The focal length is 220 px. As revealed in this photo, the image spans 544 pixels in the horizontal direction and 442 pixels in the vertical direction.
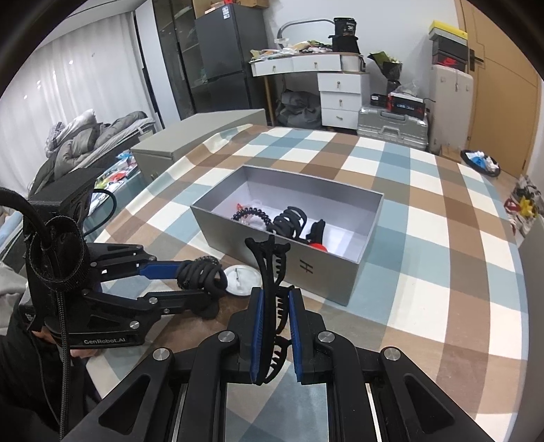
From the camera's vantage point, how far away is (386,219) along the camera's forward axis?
9.93 inches

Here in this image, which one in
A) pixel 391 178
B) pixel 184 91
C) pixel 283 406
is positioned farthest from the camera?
pixel 184 91

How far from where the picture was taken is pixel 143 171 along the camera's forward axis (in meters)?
0.706

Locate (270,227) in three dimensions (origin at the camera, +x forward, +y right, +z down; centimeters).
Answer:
(21.0, -0.1, 0.6)

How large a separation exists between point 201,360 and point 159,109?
3.429 m

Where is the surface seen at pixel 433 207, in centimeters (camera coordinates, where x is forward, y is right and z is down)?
(25.5, 24.0, -2.6)

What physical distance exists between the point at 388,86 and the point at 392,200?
170.5 centimetres

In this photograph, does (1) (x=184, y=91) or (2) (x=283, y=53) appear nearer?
(2) (x=283, y=53)

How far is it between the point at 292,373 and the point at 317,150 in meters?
0.409

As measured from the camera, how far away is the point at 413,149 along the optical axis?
40.7 cm

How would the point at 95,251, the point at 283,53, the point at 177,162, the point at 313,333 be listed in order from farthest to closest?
the point at 283,53 > the point at 177,162 > the point at 95,251 > the point at 313,333

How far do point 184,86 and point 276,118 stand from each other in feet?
4.281

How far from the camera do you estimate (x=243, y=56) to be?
151.5cm

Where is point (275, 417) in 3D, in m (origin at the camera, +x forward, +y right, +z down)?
(0.111, 0.001, 0.145)

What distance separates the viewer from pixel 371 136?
1.226 metres

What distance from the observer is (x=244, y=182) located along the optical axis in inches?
11.28

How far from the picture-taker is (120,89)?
6.764ft

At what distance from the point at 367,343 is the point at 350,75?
1.660 m

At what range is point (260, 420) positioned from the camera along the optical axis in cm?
11.0

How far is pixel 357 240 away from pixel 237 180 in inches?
6.55

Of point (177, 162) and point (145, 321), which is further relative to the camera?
point (177, 162)

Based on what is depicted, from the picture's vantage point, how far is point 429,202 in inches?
10.45

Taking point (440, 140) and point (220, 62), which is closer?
point (440, 140)
